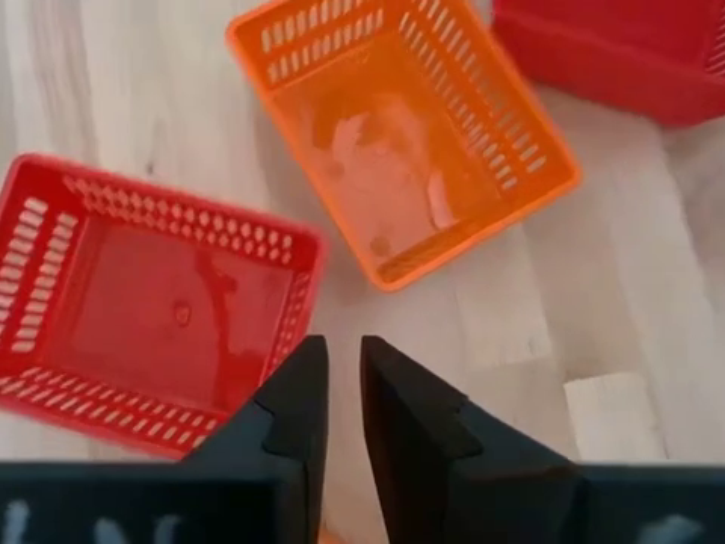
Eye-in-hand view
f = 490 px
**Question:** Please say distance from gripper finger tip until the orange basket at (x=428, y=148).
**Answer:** roughly 0.205 metres

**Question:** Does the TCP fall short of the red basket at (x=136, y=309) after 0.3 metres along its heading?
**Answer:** no

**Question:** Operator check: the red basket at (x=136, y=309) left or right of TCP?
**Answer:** left

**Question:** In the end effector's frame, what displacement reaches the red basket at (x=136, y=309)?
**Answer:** 0.101 metres to the left, 0.058 metres down, 0.147 metres forward

